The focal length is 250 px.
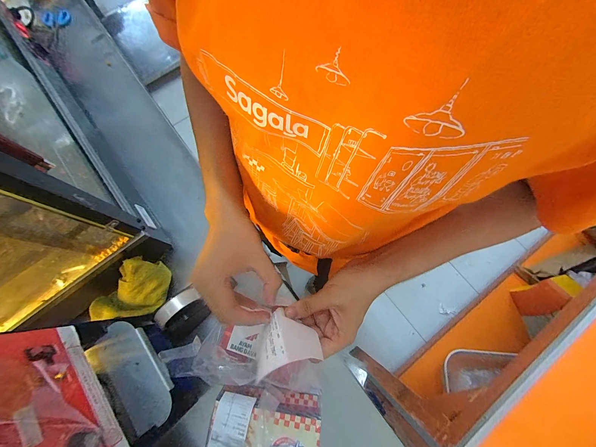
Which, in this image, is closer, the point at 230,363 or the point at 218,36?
the point at 218,36

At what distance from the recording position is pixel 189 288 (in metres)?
0.50

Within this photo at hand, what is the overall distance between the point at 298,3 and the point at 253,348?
508 mm

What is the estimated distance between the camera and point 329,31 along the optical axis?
0.13m

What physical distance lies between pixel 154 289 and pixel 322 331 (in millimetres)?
408

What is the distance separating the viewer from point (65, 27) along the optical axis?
0.84 meters

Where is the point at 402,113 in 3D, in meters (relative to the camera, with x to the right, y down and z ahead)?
(0.056, -0.059, 0.136)

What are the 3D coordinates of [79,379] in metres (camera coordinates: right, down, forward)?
(-0.281, 0.201, 0.324)

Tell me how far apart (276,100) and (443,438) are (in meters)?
0.70

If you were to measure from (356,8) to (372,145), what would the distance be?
0.224 ft

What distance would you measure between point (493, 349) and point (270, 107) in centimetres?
145.8

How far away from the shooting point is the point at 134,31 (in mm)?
1889

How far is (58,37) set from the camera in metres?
0.82

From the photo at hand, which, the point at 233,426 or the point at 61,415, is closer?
the point at 61,415

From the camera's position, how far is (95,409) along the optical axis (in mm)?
320

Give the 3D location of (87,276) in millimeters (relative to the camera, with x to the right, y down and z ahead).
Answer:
(-396, 100, 474)

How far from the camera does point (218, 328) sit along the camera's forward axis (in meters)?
0.49

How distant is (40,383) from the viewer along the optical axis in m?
0.29

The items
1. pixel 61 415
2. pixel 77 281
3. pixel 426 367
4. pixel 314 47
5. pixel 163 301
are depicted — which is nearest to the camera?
pixel 314 47

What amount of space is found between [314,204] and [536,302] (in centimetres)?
148.9

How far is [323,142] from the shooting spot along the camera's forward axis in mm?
183

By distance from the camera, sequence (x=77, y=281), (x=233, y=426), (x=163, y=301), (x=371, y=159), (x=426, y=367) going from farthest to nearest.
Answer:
1. (x=426, y=367)
2. (x=163, y=301)
3. (x=77, y=281)
4. (x=233, y=426)
5. (x=371, y=159)

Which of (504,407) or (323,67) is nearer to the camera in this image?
(323,67)
